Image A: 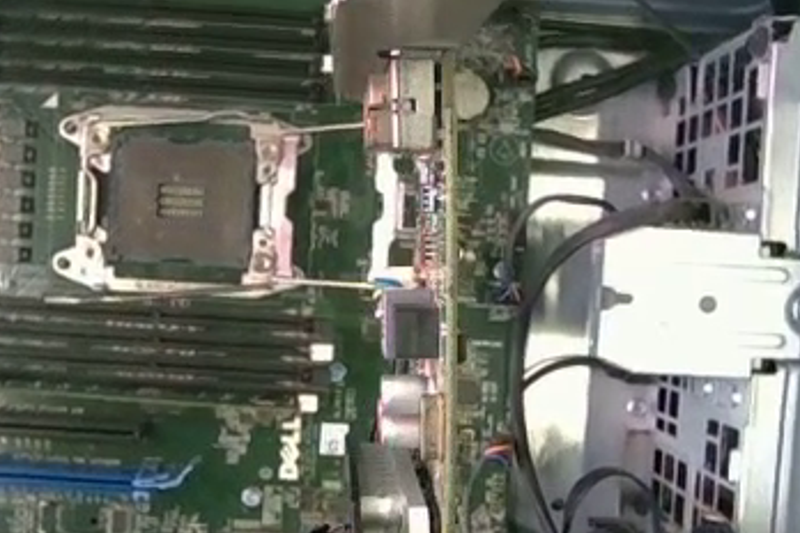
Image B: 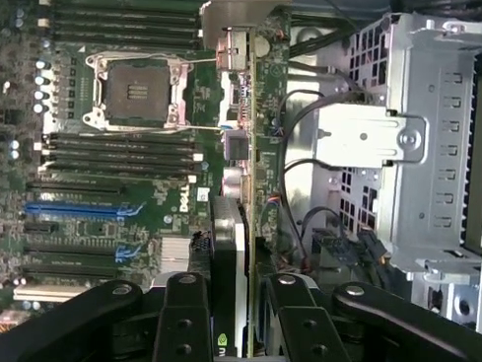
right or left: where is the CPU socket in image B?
left
